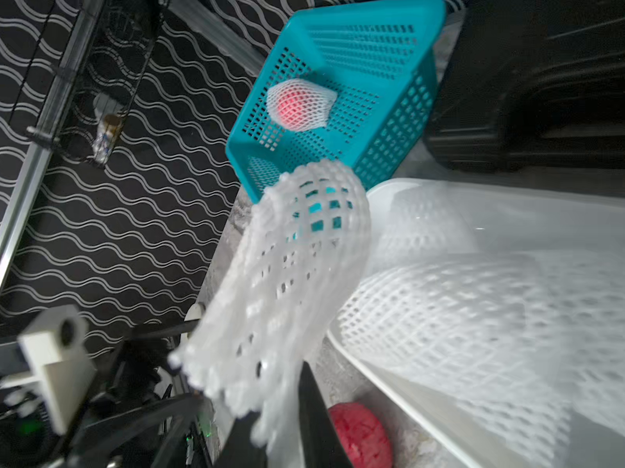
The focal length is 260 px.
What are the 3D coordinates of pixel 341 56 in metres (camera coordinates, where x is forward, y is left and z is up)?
(0.427, -0.044, 0.270)

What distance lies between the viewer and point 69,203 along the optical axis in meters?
0.492

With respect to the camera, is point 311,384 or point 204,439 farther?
point 204,439

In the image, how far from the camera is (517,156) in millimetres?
218

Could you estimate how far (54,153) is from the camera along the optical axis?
0.460 meters

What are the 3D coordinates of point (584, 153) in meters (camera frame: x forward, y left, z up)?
(0.191, -0.177, 0.049)

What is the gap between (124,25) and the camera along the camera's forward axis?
47.9 centimetres

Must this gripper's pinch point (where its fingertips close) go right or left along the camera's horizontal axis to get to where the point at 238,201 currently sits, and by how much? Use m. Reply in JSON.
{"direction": "left", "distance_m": 0.179}

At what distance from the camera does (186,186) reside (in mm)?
629

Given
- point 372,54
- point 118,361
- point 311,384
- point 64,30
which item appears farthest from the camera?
point 64,30

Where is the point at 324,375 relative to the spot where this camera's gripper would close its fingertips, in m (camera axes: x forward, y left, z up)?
(0.235, -0.022, -0.114)

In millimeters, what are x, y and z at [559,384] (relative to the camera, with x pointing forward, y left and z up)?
(139, -116, -67)

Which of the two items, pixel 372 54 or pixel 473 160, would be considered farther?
pixel 372 54

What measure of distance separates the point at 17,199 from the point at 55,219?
0.069 m

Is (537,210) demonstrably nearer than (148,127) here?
Yes

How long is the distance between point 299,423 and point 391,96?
0.794 feet

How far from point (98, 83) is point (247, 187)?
1.309 ft

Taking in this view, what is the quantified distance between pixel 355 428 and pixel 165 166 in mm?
607

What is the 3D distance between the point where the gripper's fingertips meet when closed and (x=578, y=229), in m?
0.174

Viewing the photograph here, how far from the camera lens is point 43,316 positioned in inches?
7.14

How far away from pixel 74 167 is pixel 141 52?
26.1 cm

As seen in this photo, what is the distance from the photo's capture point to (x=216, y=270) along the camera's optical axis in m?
0.612

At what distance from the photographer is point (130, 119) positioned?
1.717 ft

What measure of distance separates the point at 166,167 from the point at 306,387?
0.646 meters

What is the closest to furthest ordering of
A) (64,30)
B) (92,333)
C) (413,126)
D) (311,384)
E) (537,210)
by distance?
(311,384) < (537,210) < (413,126) < (64,30) < (92,333)

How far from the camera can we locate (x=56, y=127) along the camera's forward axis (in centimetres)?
43.7

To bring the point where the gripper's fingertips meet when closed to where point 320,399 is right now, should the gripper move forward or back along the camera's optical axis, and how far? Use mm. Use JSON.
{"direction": "back", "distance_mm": 21}
